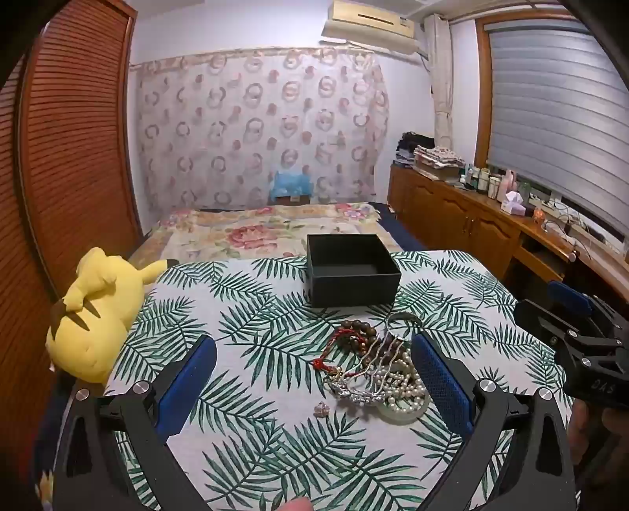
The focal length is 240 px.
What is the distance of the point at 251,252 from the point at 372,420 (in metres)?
0.93

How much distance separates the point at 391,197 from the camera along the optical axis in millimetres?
2280

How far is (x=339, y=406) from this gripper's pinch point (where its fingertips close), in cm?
14.5

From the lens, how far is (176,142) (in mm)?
1650

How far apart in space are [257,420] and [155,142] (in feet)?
7.59

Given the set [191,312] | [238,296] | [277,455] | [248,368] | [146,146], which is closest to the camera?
[277,455]

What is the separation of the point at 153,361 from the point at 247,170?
200.3 cm

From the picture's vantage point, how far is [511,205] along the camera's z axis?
3.316 ft

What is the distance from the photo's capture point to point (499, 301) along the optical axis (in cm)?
35.7

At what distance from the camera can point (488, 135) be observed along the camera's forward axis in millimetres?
1351

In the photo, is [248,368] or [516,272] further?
[516,272]

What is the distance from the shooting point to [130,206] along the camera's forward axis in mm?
1002

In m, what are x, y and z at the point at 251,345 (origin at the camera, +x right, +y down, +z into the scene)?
(-0.079, 0.098, 0.287)

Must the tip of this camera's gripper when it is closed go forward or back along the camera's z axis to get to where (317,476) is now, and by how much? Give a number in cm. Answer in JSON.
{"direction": "forward", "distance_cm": 2.6}

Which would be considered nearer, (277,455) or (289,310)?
(277,455)

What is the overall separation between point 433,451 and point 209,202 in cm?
227.7

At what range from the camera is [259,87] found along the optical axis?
1.58 metres

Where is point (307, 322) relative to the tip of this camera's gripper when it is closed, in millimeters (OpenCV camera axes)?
(-9, 40, 195)

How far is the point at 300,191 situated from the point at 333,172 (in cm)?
36.6

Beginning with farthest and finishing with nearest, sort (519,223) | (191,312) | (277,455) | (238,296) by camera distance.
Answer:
(519,223)
(238,296)
(191,312)
(277,455)

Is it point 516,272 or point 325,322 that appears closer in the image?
point 325,322

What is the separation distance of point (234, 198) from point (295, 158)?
2.141 ft

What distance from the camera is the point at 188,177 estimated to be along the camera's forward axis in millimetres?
1846

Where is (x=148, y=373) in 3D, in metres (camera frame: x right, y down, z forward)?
(-0.207, 0.131, 0.228)

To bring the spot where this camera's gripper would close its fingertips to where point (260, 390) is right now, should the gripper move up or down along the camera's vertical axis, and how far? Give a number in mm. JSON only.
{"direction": "down", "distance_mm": 98}

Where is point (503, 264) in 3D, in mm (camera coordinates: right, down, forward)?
(1057, -17, 1054)

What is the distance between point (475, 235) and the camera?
1252 millimetres
